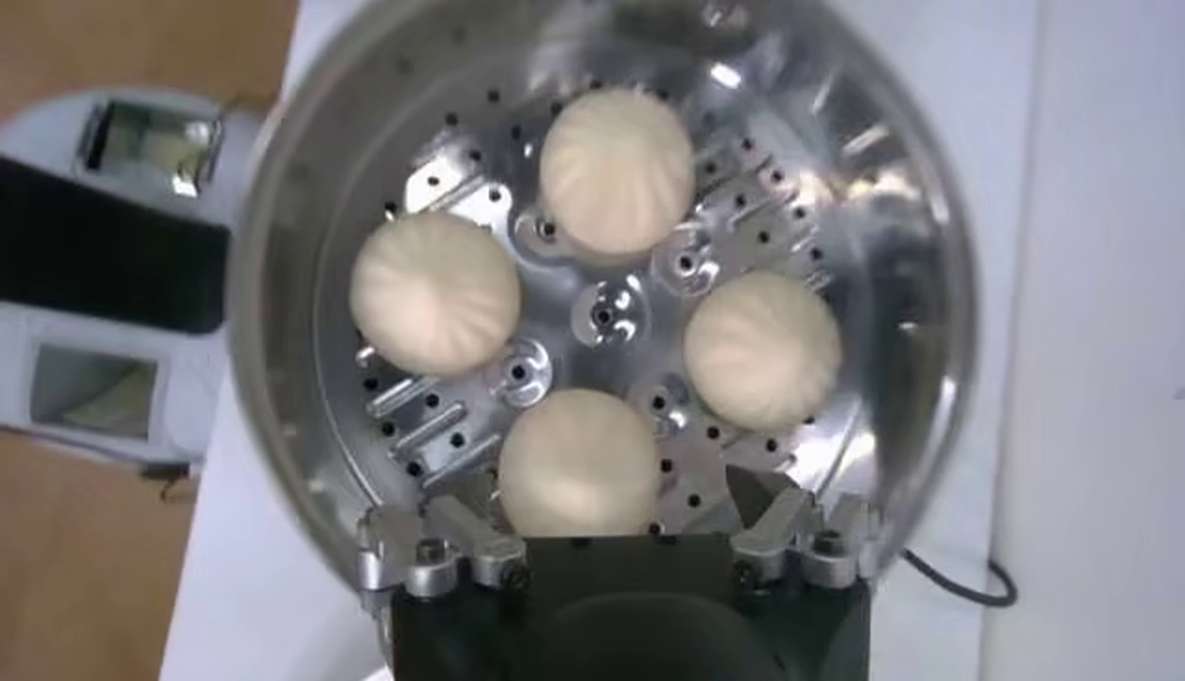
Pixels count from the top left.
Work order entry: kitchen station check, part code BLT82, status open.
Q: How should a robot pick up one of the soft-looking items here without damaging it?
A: Grip it gently from both sides and lift it slowly so it isn't squashed.
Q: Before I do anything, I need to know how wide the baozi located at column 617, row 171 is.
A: ~71 mm.
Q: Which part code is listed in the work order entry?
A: BLT82
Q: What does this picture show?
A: A robot gripper is poised above a round metal pan with a perforated base, which holds several pale buns and sits on a white surface.
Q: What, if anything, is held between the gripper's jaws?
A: Nothing that can be seen
